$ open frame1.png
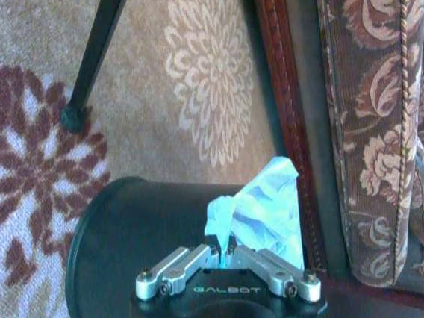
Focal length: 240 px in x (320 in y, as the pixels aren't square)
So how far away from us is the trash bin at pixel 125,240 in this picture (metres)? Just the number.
0.316
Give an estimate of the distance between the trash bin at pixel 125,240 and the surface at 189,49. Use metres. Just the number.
0.389
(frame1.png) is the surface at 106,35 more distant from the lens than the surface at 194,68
No.
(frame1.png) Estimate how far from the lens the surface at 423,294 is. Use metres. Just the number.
1.030
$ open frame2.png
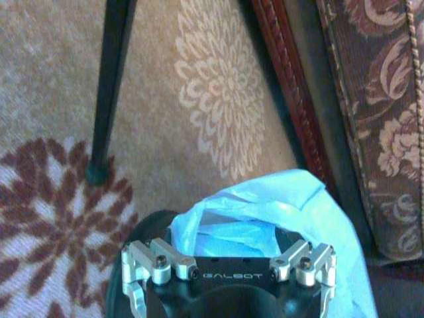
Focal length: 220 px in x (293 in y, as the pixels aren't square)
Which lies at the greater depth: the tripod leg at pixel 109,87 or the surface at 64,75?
surface at 64,75
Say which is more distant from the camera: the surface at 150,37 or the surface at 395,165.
surface at 395,165
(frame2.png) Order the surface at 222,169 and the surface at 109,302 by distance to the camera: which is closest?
surface at 109,302
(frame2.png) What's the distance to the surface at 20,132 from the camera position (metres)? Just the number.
0.275
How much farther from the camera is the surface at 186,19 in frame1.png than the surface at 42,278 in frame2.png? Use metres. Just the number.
0.299
